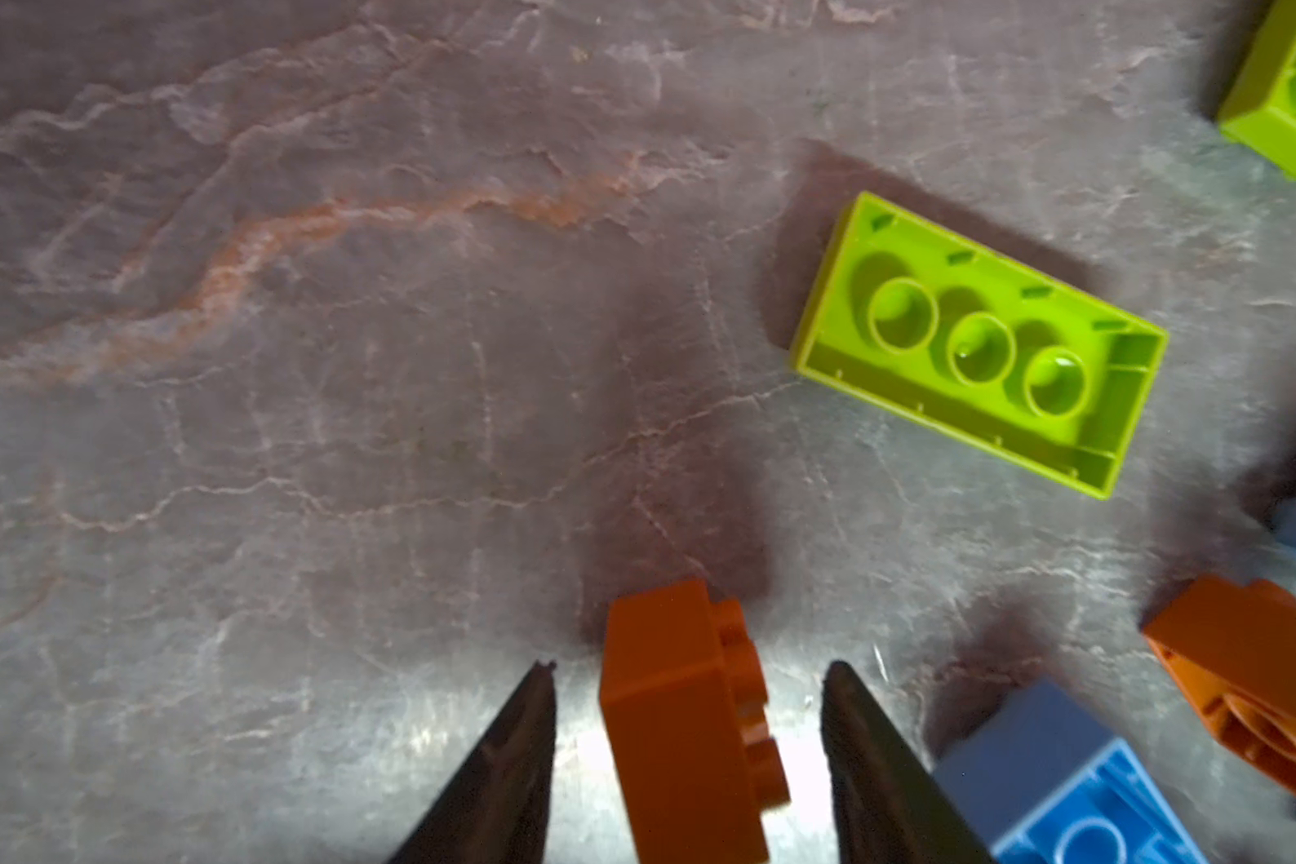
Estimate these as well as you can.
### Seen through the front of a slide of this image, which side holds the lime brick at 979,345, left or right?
Right

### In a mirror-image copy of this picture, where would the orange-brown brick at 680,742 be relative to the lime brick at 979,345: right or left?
Right

